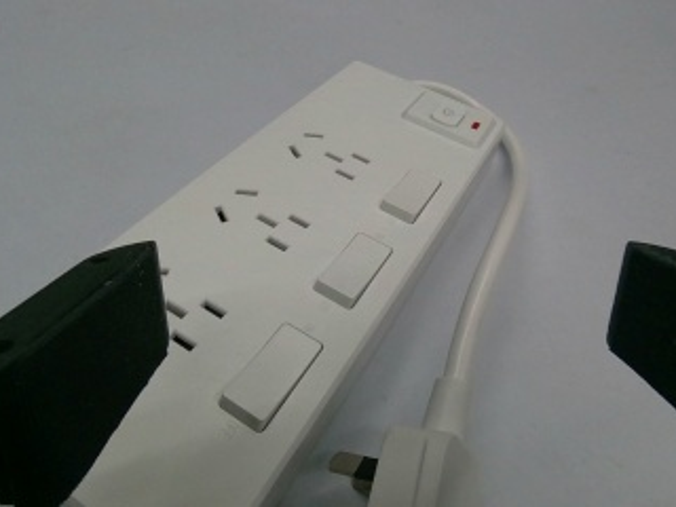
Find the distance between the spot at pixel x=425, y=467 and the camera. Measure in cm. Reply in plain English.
Roughly 10.3 centimetres.
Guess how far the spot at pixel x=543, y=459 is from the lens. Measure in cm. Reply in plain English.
I'd say 14.2 centimetres.
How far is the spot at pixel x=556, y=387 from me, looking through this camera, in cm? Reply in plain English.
Depth: 15.7 centimetres.
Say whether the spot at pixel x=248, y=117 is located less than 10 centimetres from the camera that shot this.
no
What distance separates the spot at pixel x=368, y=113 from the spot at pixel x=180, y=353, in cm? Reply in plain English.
13.5 centimetres
